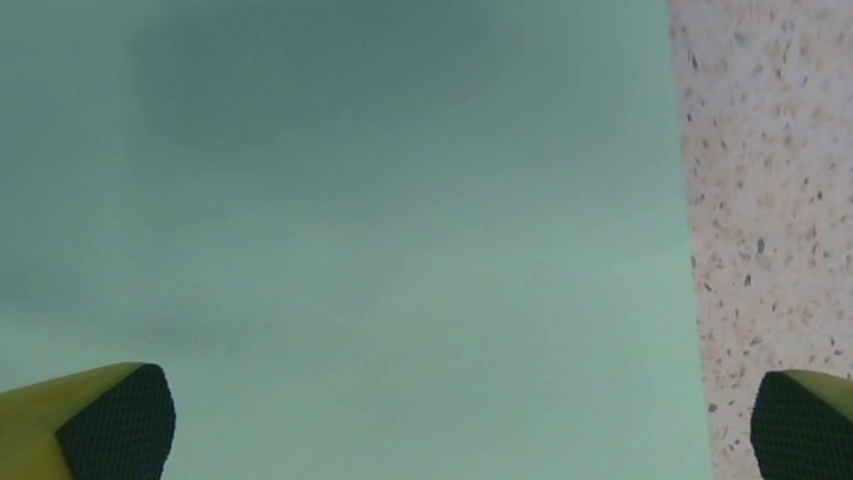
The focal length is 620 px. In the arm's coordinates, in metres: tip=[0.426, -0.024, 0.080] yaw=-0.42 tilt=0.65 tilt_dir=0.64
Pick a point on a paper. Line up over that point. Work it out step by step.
Paper: at (375, 202)
Spot straight below the gripper: (372, 327)
Error right in the picture ≈ 0.000 m
Error up in the picture ≈ 0.031 m
Picture right, in the arm's axes = (cos(yaw), sin(yaw)) = (cos(-0.42), sin(-0.42)) = (0.913, -0.408)
Picture up, in the arm's axes = (-sin(yaw), cos(yaw)) = (0.408, 0.913)
Move = error right × picture right + error up × picture up = 0.000 × (0.913, -0.408) + 0.031 × (0.408, 0.913) = (0.013, 0.028) m
New position = tip + move = (0.426, -0.024) + (0.013, 0.028) = (0.439, 0.004) m
Length of the move = √(0.013² + 0.028²) = 0.031 m
Already lined up (within 0.02 m)? 0.031 ≥ 0.02, so no
